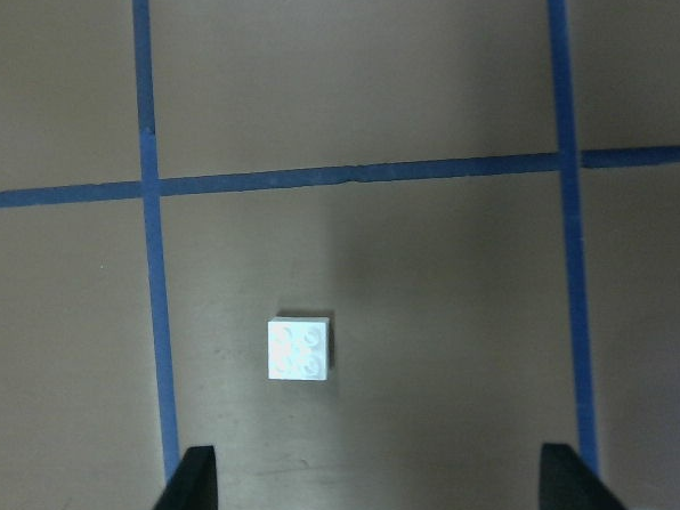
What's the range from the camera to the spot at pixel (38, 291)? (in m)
Somewhere near 0.323 meters.
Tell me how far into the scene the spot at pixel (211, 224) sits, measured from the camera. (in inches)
12.4 inches or so.
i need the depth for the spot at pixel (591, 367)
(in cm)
29.7 centimeters.
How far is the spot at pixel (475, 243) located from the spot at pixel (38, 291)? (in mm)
Roughly 264 millimeters.
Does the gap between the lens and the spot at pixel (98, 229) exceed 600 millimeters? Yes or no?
No.
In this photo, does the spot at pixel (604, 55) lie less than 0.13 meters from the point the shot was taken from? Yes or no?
No.
